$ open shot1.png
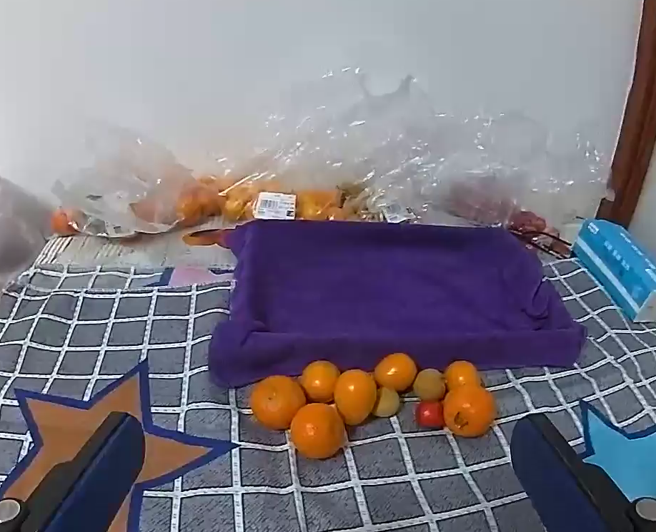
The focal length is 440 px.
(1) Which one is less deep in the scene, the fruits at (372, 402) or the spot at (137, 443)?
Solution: The spot at (137, 443).
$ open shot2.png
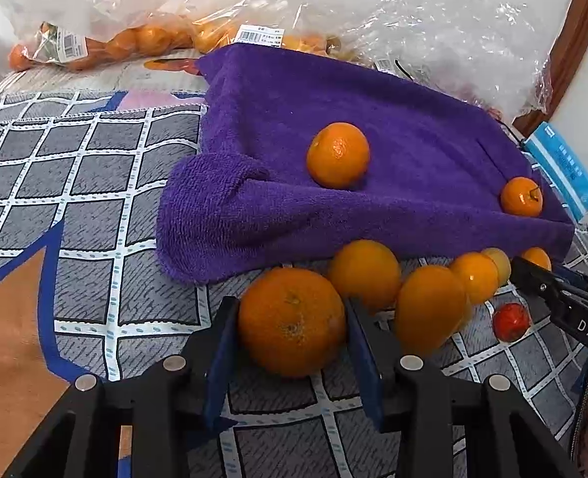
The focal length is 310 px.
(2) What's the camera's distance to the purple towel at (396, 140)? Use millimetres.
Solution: 253 millimeters.
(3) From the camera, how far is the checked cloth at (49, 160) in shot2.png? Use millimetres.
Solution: 146 millimeters.
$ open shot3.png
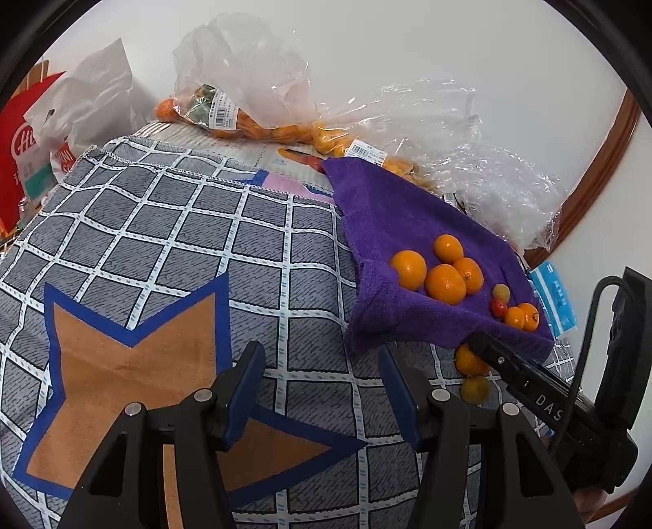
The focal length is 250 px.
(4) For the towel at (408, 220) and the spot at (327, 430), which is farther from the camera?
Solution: The towel at (408, 220).
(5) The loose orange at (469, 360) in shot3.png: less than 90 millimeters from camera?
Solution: No.
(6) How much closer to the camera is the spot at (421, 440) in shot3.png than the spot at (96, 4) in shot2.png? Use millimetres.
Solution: 108 millimeters.
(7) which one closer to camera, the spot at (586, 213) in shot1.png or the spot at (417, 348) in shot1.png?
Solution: The spot at (417, 348) in shot1.png.
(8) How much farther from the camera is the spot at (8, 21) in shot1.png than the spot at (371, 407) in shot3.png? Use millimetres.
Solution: 321 millimeters.
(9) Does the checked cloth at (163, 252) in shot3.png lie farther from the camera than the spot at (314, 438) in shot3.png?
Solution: Yes.
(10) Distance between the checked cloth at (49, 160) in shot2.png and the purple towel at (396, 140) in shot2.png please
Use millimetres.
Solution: 276 millimeters.
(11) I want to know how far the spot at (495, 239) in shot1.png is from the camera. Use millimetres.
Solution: 544 millimeters.
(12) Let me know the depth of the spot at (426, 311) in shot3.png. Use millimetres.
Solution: 157 millimeters.
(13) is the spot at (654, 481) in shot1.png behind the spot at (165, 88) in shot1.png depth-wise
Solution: No.
